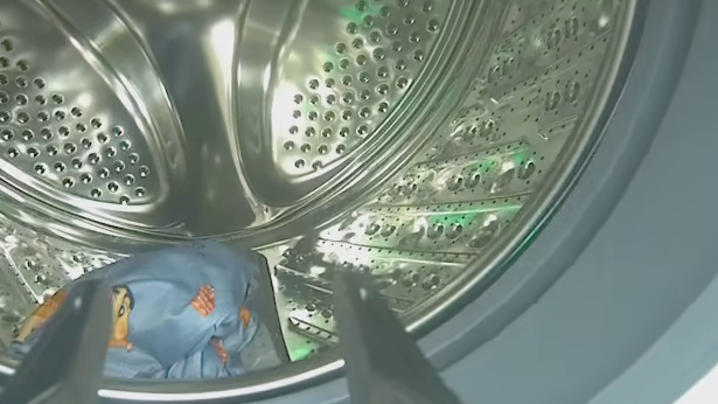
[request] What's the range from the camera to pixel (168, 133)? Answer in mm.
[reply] I'd estimate 478 mm.
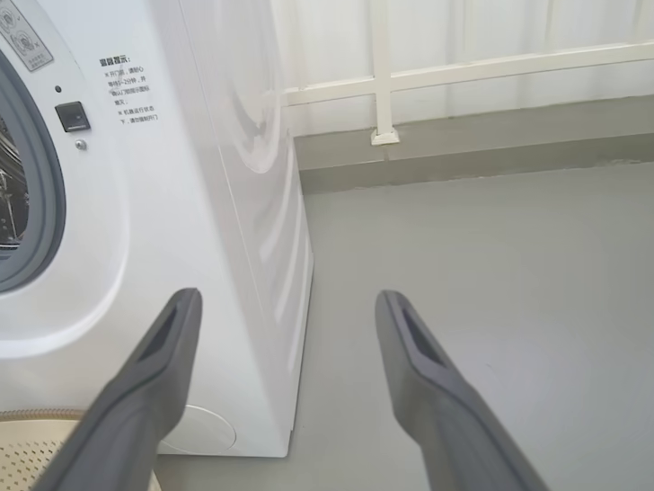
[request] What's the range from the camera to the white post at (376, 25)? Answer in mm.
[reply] I'd estimate 1095 mm.
